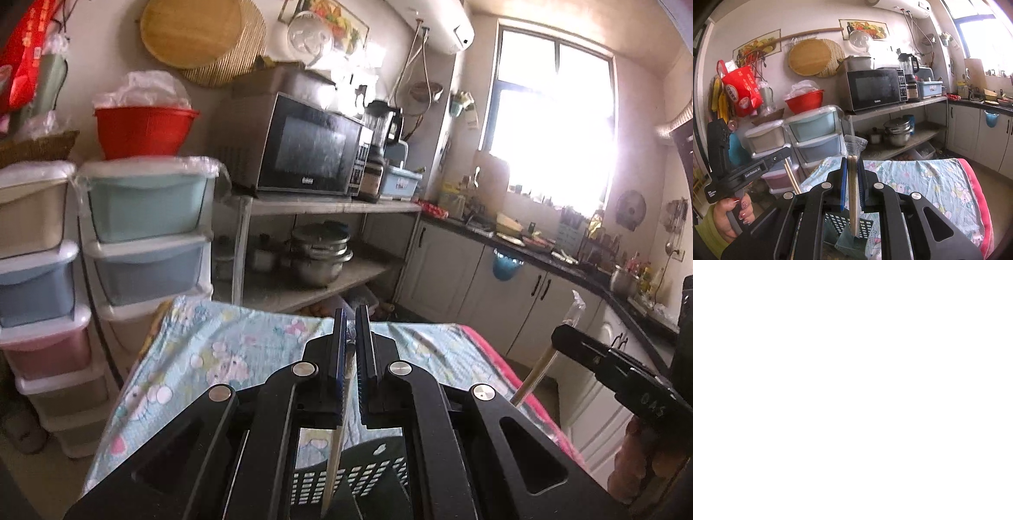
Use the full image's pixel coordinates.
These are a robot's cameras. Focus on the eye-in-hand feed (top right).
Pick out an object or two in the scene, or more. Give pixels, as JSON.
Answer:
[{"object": "clear wrapper", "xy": [855, 144]}]

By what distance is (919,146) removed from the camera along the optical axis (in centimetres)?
113.9

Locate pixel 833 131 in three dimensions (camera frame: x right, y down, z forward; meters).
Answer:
(-0.120, 0.001, 0.807)

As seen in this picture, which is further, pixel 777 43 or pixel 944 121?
pixel 944 121

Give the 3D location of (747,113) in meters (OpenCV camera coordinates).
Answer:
(-0.848, -0.149, 0.719)

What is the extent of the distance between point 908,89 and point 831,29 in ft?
2.99

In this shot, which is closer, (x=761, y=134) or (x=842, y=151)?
(x=761, y=134)

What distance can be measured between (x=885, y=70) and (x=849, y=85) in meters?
0.30

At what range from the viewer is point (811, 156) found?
30.78 inches

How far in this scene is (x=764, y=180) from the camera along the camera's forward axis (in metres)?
0.93

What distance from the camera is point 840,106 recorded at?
1033 millimetres

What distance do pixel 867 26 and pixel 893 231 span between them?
1.51 m

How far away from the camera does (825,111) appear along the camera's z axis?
27.82 inches

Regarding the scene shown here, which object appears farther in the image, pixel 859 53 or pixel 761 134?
pixel 859 53

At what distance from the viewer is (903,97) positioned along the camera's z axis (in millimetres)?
870

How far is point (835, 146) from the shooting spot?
81.3 centimetres

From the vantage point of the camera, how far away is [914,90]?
34.65 inches

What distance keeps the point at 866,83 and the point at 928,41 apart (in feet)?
4.15
